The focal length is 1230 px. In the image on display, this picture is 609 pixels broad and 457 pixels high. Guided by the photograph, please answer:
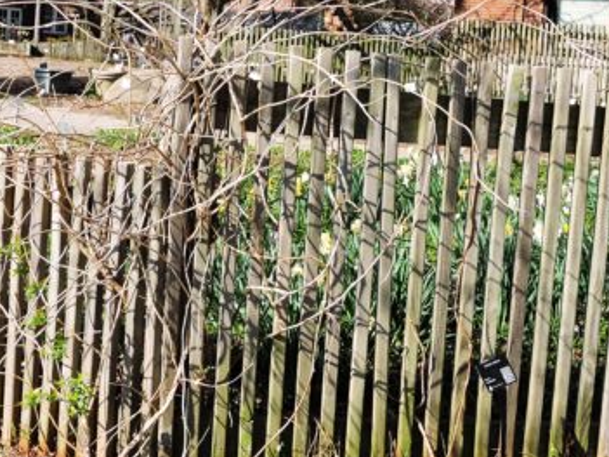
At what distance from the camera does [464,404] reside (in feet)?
15.6

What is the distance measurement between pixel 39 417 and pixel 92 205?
0.94 m

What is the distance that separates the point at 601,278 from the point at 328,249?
1.07 metres

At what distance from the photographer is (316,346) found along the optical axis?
470 centimetres

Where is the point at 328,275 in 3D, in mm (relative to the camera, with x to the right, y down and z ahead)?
(89, 172, 4522)

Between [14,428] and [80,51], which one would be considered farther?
[80,51]

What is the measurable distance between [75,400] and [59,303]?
0.53m

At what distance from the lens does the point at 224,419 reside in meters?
4.61

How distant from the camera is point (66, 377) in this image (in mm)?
4723

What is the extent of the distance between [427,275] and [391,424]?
0.74 metres

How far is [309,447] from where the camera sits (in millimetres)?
4726

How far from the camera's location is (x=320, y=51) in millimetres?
4483

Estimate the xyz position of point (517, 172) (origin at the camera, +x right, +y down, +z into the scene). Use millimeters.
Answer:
(1524, -396, 8883)

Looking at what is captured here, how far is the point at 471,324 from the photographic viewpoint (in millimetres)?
4707

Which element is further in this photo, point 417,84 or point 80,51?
point 80,51

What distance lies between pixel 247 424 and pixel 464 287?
0.97m

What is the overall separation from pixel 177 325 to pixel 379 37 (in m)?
1.28

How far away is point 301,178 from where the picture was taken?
601cm

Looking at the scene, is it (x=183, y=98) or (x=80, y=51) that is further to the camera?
(x=80, y=51)

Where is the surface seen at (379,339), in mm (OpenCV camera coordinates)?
(281, 419, 4643)

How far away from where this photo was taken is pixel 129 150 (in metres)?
4.53
